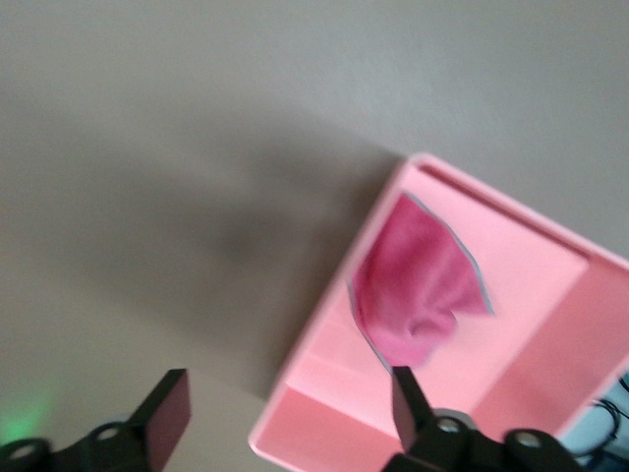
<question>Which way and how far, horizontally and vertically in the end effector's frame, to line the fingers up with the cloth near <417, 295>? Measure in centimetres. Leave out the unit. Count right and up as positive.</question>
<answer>(11.3, -2.3)</answer>
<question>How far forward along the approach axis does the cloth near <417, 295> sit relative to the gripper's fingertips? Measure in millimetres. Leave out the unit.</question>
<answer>212</answer>
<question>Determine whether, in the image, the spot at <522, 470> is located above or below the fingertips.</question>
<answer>below</answer>
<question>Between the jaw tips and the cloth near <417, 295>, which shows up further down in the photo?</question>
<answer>the jaw tips</answer>
